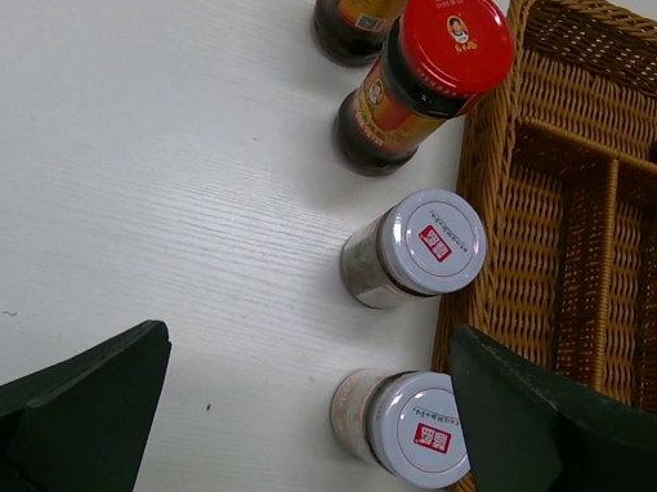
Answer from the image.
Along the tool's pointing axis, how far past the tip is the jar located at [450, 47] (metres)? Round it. Approx. 0.18 m.
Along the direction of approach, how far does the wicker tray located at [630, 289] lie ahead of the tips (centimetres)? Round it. Roughly 19 cm.
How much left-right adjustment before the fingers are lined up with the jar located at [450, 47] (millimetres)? About 70 mm right.
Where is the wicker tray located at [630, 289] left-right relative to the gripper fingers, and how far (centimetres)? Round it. 27 cm right to line up with the wicker tray located at [630, 289].
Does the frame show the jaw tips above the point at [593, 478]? Yes.
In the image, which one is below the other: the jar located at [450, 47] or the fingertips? In the image, the fingertips are below the jar located at [450, 47].
